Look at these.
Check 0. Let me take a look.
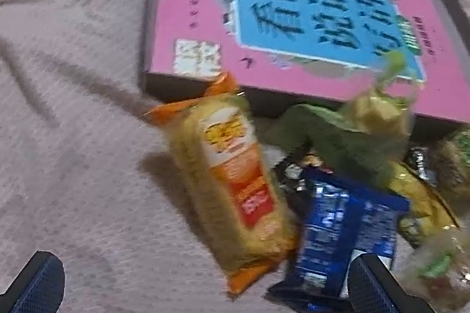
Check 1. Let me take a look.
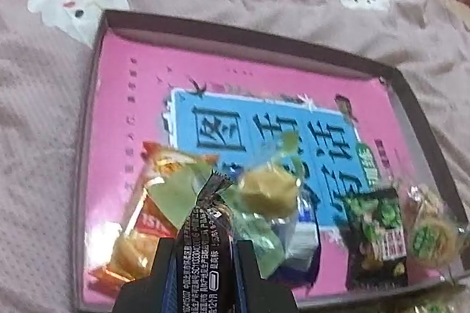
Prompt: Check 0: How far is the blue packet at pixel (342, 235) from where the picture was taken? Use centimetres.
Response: 17.7 centimetres

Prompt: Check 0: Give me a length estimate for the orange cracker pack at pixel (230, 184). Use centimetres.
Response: 9.2 centimetres

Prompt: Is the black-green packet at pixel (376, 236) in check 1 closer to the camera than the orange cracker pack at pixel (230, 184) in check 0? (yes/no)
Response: No

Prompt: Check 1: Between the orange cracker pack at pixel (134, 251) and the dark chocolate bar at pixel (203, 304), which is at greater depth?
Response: The orange cracker pack

